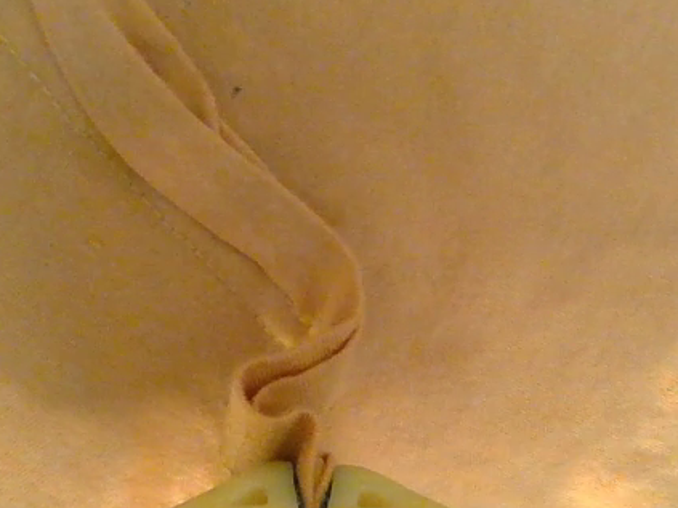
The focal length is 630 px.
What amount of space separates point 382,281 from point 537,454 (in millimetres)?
51

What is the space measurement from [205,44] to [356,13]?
0.94 inches

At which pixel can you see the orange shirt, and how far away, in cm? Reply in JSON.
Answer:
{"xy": [560, 202], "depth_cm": 11.5}

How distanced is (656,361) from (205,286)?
0.091 m

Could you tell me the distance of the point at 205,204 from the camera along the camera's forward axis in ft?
0.319

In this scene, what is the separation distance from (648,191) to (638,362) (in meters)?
0.035

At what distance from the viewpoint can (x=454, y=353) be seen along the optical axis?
0.118 m

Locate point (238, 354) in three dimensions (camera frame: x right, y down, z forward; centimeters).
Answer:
(-1.7, 1.7, 10.6)

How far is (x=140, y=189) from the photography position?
0.097 metres

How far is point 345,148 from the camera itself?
0.339 feet

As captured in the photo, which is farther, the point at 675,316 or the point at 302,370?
the point at 675,316

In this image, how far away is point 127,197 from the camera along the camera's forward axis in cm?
9.7

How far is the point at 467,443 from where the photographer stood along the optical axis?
0.123 metres

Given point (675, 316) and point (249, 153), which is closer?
point (249, 153)

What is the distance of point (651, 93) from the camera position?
0.113 meters

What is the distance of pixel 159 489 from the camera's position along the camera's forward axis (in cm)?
11.1

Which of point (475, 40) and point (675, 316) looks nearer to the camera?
point (475, 40)

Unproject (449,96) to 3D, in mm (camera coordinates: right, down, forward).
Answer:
(18, -26, 105)
